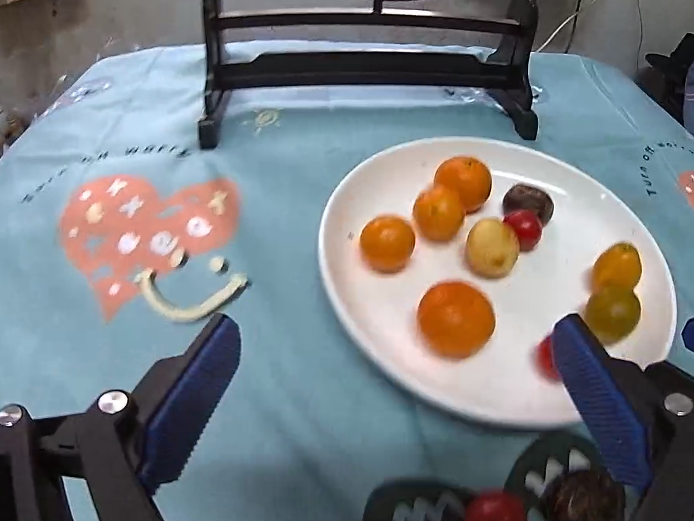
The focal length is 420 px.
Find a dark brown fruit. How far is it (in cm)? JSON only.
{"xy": [527, 202], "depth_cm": 31.4}
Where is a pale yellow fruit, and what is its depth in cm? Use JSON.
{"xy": [491, 247], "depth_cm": 26.1}
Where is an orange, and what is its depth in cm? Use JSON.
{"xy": [439, 212], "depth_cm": 28.6}
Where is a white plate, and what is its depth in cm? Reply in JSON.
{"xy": [537, 402], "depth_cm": 20.7}
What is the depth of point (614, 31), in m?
1.089
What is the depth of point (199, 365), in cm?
8.6
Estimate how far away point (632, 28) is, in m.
1.090
